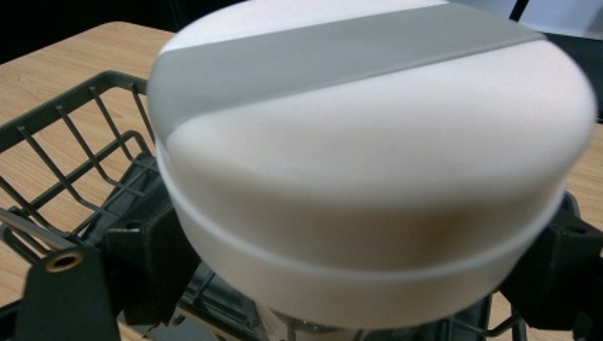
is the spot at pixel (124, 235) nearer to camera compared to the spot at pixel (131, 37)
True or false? true
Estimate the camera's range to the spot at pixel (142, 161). 8.3 in
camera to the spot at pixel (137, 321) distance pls 2.6 in
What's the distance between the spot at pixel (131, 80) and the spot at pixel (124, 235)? 5.7 in
